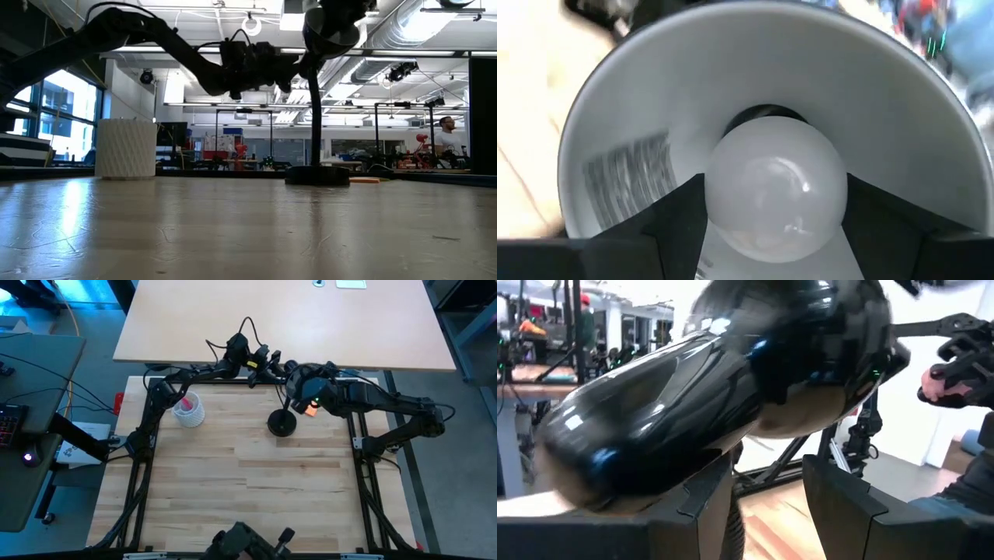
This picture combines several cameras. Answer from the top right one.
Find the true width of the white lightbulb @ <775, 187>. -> 5.0 centimetres
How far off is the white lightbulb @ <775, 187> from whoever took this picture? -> 8.3 centimetres
